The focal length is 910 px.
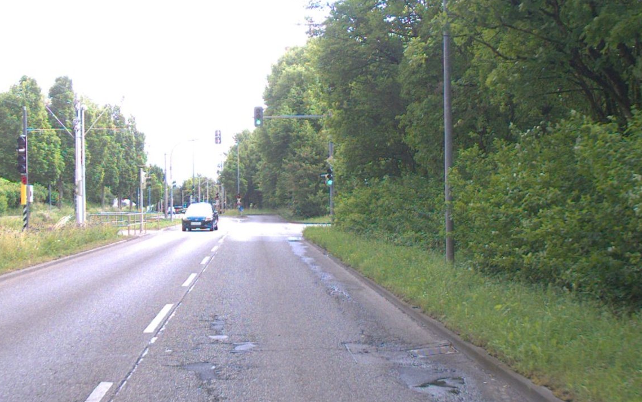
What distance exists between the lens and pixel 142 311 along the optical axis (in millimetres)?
12881

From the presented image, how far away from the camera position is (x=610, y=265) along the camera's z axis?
412 inches

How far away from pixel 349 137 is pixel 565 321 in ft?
89.0

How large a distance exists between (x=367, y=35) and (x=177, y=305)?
15491 mm

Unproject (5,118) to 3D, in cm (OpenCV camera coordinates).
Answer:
(-2140, -530, 6083)

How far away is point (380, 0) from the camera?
26150 mm

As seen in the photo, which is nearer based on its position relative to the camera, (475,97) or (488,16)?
(488,16)

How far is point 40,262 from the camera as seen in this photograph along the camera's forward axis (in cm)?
2106

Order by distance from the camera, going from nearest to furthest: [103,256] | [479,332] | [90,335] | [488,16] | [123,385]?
[123,385]
[479,332]
[90,335]
[488,16]
[103,256]

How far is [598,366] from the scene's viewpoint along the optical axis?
7.47 m

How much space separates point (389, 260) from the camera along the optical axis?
1858cm

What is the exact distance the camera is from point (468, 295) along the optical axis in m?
12.5

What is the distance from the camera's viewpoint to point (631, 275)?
10.4 meters

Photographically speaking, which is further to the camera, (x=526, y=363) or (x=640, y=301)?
(x=640, y=301)

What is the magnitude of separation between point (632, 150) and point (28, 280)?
1239 cm

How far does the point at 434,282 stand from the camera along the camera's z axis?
1456 cm

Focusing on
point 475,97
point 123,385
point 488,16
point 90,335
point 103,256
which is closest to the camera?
point 123,385

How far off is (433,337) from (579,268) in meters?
1.88

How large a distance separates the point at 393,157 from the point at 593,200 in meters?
30.8

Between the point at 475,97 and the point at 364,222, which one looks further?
the point at 364,222

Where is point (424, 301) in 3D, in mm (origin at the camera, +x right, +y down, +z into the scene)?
(1442, 1340, 12859)

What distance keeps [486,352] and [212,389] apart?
289cm

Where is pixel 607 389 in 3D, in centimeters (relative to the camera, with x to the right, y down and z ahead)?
(204, 128, 660)
